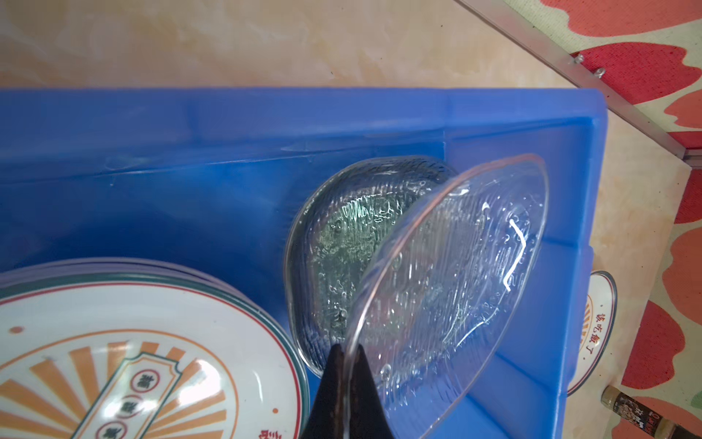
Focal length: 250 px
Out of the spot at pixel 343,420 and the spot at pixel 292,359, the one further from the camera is the spot at pixel 292,359.
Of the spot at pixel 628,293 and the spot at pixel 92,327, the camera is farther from the spot at pixel 628,293.
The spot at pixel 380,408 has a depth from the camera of 6.4 centimeters.
